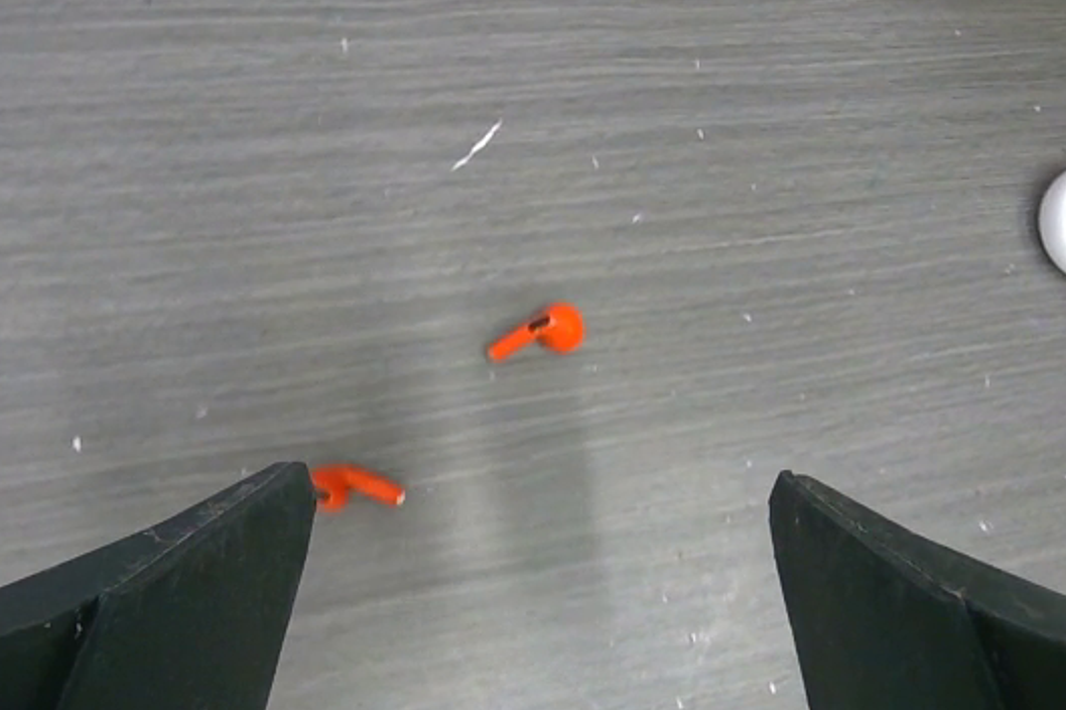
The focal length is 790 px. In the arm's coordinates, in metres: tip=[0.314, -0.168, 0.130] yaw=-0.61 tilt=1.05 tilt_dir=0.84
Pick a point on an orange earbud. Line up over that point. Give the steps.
Orange earbud: at (561, 329)
Going straight down, the gripper lands at: (469, 499)
Gap right in the picture ≈ 0.027 m
Gap up in the picture ≈ 0.056 m
Picture right, in the arm's axes = (cos(yaw), sin(yaw)) = (cos(-0.61), sin(-0.61)) = (0.820, -0.573)
Picture up, in the arm's axes = (-sin(yaw), cos(yaw)) = (0.573, 0.820)
Move = gap right × picture right + gap up × picture up = 0.027 × (0.820, -0.573) + 0.056 × (0.573, 0.820) = (0.054, 0.030) m
Goal = tip + move = (0.314, -0.168) + (0.054, 0.030) = (0.368, -0.138) m
Length of the move = √(0.054² + 0.030²) = 0.062 m
Lined up before moving (within 0.02 m)? 0.062 ≥ 0.02, so no
